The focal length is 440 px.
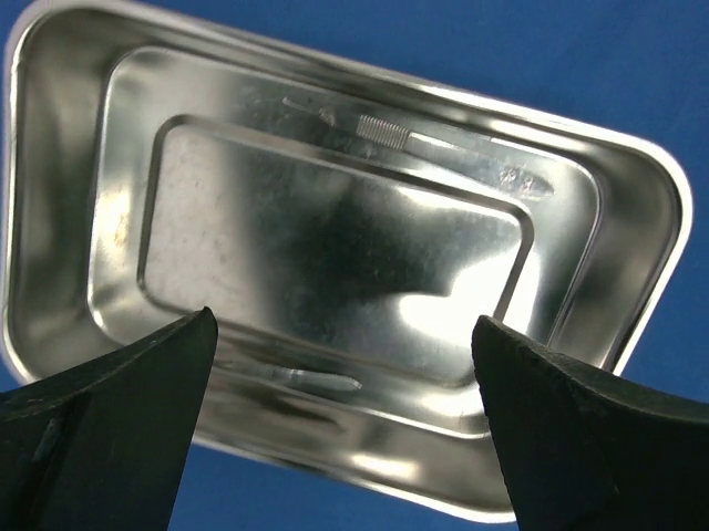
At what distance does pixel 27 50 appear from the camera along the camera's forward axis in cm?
14.5

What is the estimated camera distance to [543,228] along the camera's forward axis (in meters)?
0.188

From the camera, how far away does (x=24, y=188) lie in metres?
0.166

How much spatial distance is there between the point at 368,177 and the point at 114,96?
0.118 meters

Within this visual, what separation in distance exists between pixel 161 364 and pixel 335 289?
0.348ft

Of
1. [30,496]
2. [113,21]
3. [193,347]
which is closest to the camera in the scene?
[30,496]

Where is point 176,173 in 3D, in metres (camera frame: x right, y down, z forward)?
(-0.077, -0.043, 0.197)

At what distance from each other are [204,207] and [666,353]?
0.223 meters

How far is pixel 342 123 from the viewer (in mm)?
184

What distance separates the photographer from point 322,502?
0.776 feet

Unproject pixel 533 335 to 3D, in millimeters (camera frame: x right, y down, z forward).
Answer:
(87, 31, 200)

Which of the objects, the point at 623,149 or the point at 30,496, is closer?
the point at 30,496

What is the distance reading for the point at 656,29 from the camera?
16.4 centimetres

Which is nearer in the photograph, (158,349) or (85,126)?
(158,349)

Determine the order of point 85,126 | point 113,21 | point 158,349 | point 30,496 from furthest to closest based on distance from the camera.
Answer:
point 85,126 → point 113,21 → point 158,349 → point 30,496

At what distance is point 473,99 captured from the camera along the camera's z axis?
140 millimetres

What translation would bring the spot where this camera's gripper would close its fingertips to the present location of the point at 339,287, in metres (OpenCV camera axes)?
(-0.001, -0.010, 0.054)

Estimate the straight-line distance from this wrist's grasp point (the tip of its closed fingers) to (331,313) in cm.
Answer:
5.8

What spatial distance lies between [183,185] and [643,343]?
0.224 m

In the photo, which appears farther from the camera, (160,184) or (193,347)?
(160,184)

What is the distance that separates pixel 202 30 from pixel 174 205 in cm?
8.4

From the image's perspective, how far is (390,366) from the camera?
0.695 feet

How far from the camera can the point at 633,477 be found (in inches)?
2.54

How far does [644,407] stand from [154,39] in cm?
19.9

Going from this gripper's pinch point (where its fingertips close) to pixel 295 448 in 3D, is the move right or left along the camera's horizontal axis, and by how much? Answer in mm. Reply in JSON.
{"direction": "left", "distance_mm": 20}

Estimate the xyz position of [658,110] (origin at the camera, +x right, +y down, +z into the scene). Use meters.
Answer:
(0.125, -0.063, 0.171)

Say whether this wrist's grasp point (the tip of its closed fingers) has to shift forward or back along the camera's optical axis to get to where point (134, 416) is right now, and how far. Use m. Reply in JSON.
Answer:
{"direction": "back", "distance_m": 0.055}
